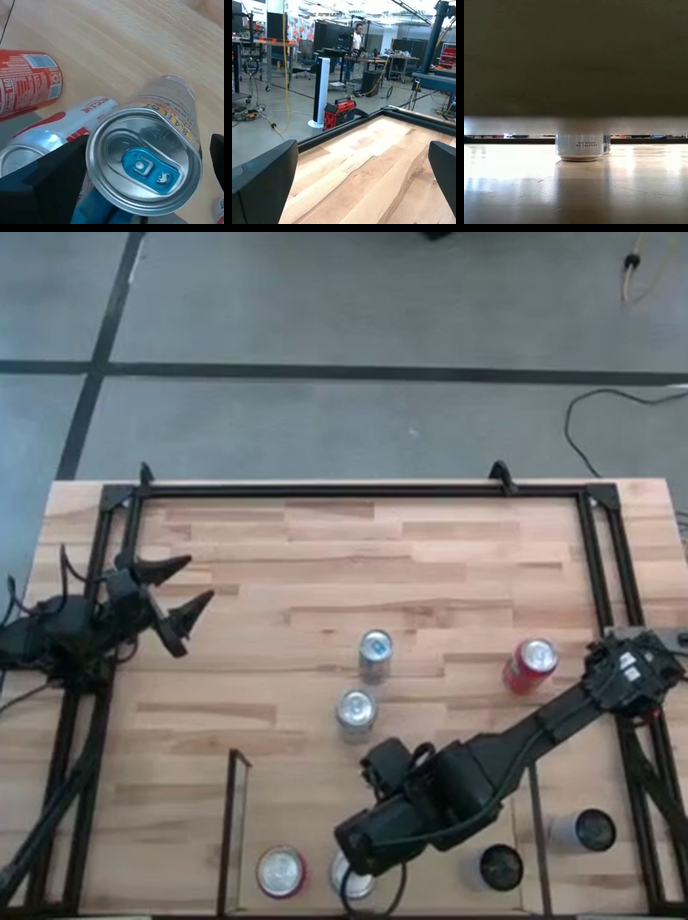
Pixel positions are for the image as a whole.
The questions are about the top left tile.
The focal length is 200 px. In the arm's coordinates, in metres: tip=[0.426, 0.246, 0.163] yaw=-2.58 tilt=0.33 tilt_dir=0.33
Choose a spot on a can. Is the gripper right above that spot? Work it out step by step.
Can: at (145, 158)
Going straight down, the gripper lands at: (152, 146)
Error right in the image ≈ 0.000 m
Error up in the image ≈ 0.000 m
Image right, in the arm's axes = (cos(yaw), sin(yaw)) = (cos(-2.58), sin(-2.58)) = (-0.846, -0.533)
Image up, in the arm's axes = (-sin(yaw), cos(yaw)) = (0.533, -0.846)
Move = error right * image right + error up * image up = 0.000 * (-0.846, -0.533) + 0.000 * (0.533, -0.846) = (0.000, 0.000) m
Goal = tip + move = (0.426, 0.246) + (0.000, 0.000) = (0.426, 0.246) m
Distance to move = sqrt(0.000^2 + 0.000^2) = 0.000 m
Lined up (within 0.02 m)? 0.000 < 0.02, so yes
